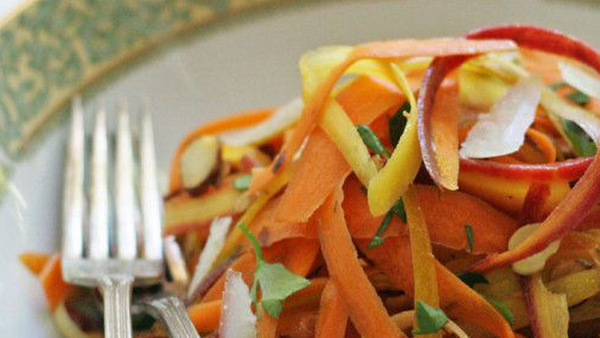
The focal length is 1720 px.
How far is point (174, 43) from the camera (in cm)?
64.7
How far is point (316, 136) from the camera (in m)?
0.524
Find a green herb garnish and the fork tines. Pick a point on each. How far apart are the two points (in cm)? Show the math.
Green herb garnish: at (272, 281), depth ≈ 50.5 cm
Fork tines: at (102, 207), depth ≈ 56.6 cm
Difference across the image ≈ 6.2 cm
Depth difference = 56.6 − 50.5 = 6.1 cm
Total distance = √(difference across the image² + depth difference²) = √(6.2² + 6.1²) = 8.7 cm
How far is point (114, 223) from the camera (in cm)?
55.8
